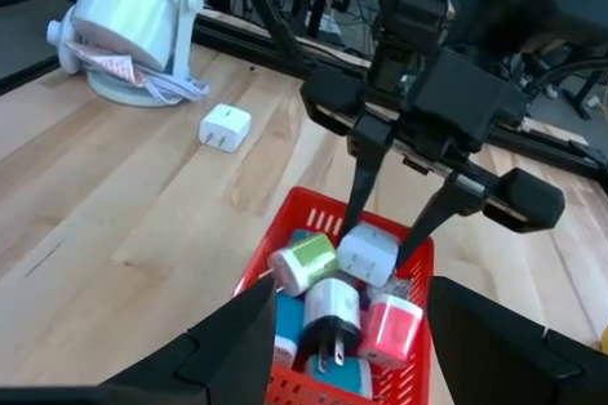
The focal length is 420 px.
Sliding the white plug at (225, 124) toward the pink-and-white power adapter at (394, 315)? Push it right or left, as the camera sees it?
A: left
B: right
B
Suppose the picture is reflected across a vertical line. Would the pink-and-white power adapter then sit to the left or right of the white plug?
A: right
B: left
B
